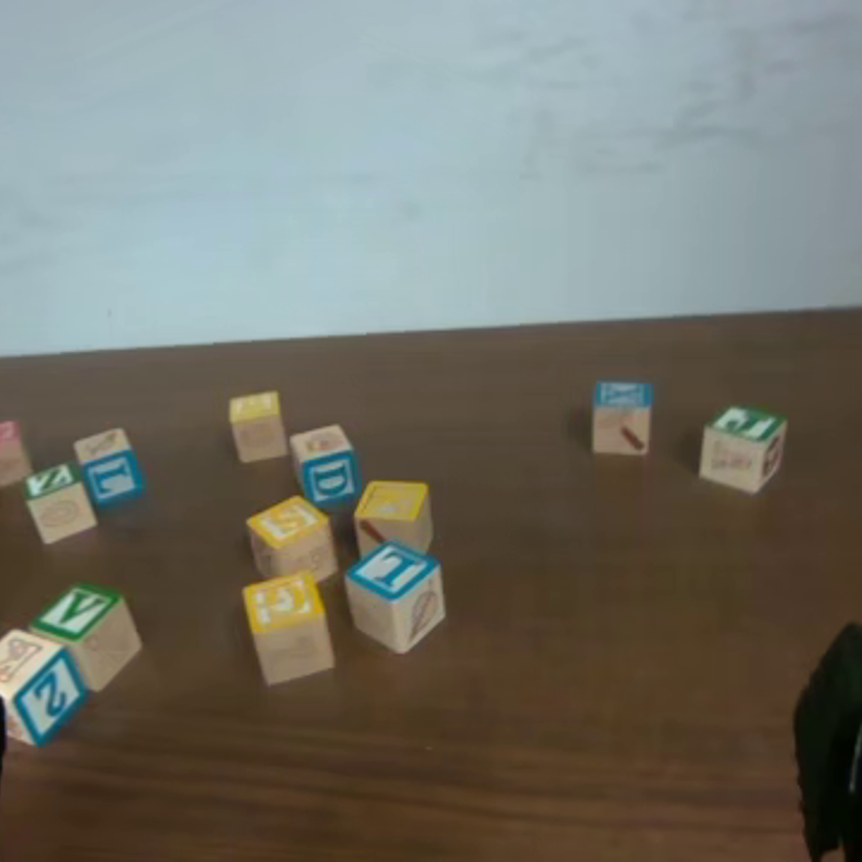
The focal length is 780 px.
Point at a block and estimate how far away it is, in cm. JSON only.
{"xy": [87, 621], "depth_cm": 33.3}
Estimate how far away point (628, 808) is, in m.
0.260
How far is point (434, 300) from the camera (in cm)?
62.3
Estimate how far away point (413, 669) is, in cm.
32.5
